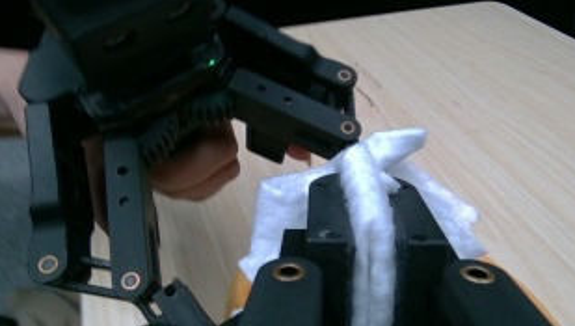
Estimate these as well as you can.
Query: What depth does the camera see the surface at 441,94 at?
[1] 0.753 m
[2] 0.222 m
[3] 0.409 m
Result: [3] 0.409 m
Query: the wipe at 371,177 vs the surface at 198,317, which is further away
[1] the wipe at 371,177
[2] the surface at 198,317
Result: [2] the surface at 198,317
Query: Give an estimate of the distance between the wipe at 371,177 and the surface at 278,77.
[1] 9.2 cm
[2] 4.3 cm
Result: [1] 9.2 cm
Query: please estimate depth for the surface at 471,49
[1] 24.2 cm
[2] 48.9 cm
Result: [2] 48.9 cm
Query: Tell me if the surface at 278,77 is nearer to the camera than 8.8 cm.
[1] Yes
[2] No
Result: [2] No
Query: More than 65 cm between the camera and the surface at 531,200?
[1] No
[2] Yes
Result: [1] No
